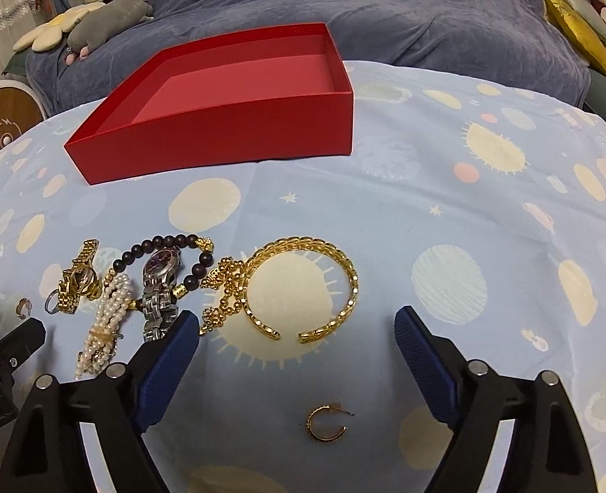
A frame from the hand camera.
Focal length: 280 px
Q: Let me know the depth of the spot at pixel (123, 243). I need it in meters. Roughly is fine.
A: ~0.16 m
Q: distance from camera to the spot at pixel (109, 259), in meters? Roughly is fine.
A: ~0.16 m
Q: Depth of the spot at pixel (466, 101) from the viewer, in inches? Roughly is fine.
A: ~10 in
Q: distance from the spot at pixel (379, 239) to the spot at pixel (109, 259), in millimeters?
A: ~172 mm
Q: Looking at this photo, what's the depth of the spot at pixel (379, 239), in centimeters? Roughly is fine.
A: ~15 cm
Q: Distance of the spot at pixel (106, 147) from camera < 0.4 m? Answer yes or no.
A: Yes
